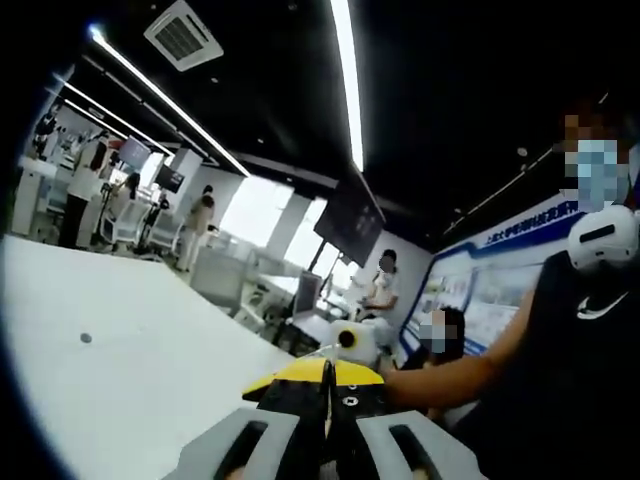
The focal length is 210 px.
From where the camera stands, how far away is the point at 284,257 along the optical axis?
494.9 cm

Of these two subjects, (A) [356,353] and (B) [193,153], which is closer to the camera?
(A) [356,353]

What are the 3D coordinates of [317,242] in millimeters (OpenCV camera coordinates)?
(-319, -445, 4949)

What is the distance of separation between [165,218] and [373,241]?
2819mm

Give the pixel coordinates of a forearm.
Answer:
[461, 363]

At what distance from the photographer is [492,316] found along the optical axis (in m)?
1.469

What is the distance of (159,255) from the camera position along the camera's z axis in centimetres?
275.6

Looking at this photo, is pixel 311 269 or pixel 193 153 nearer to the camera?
pixel 311 269

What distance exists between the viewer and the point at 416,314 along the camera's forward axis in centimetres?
365.8

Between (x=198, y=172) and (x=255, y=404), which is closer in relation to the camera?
(x=255, y=404)

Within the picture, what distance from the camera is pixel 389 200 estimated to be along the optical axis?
3793 millimetres

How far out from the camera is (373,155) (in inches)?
111.23

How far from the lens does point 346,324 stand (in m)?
0.253

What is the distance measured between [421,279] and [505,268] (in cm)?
291.3

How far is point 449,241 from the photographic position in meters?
3.780

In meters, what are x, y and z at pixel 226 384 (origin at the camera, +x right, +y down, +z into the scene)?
(-0.284, 0.334, 0.454)

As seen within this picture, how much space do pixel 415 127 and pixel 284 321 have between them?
2.373 m

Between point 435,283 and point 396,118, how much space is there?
2.844 meters
